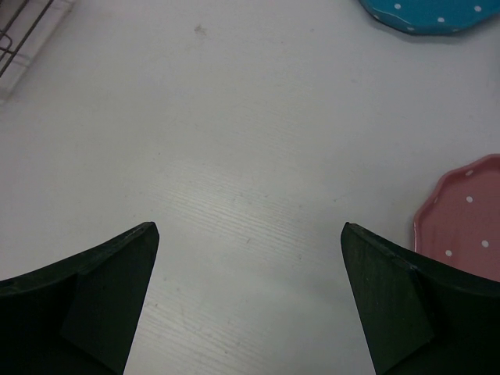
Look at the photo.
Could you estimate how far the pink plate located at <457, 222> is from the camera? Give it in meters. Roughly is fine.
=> 0.29 meters
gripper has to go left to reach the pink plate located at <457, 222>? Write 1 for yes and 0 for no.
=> 0
